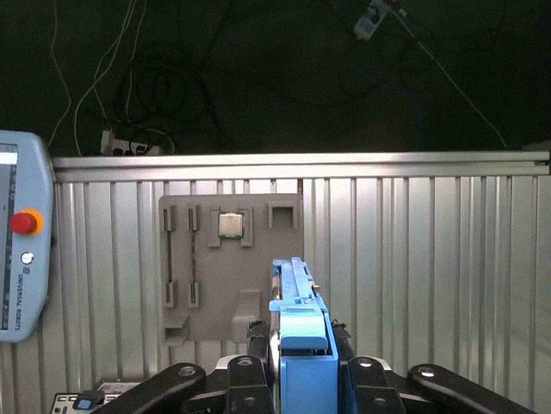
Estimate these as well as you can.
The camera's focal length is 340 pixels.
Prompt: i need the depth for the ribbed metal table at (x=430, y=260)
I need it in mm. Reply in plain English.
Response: About 509 millimetres.

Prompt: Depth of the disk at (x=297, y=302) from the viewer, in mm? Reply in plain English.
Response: Roughly 156 millimetres.

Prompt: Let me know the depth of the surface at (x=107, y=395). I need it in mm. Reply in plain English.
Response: About 389 millimetres.

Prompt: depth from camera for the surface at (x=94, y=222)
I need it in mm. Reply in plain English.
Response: I'd say 499 millimetres.

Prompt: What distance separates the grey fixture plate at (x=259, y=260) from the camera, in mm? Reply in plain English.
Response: 496 millimetres or so.

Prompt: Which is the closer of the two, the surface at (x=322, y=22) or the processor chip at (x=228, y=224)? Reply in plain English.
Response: The processor chip at (x=228, y=224), I think.

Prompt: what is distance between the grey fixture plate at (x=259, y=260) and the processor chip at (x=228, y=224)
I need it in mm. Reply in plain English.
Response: It comes to 69 millimetres.

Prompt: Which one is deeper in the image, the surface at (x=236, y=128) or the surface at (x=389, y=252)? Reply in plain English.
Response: That would be the surface at (x=236, y=128).

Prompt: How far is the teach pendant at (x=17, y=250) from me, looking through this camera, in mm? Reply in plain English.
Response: Maybe 465 millimetres.

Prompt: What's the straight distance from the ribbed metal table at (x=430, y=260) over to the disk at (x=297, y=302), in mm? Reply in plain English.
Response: Close to 419 millimetres.

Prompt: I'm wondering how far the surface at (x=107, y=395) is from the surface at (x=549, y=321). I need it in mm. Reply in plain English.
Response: Estimated: 629 millimetres.

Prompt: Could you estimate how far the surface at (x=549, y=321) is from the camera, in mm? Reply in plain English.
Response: That's 516 millimetres.

